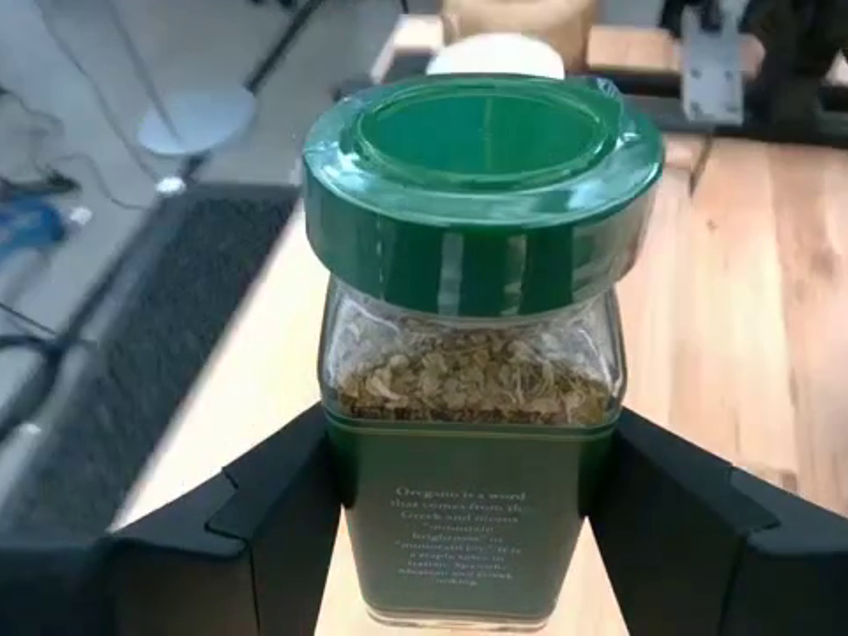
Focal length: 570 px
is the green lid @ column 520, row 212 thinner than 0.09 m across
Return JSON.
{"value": true}
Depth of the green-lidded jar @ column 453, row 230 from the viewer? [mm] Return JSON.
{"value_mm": 55}
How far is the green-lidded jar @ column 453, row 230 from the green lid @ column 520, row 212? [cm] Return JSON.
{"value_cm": 0.7}
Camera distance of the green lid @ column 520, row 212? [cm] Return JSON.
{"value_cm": 5.6}
